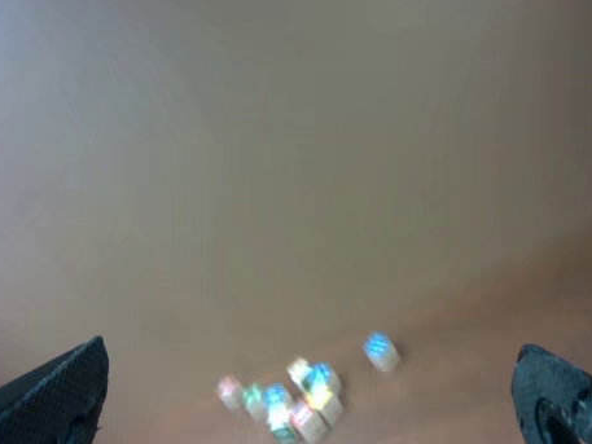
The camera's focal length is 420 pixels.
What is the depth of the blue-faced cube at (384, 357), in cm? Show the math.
True span ≈ 5.3 cm
Edges: (370, 336), (392, 369)
Apparent span = √((392 - 370)² + (369 - 336)²) = 40 px
Distance = focal length × true span / apparent span = 420 × 5.3 / 40 = 55.6 cm
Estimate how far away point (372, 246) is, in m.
0.667
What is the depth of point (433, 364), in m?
0.535
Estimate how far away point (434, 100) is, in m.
0.577
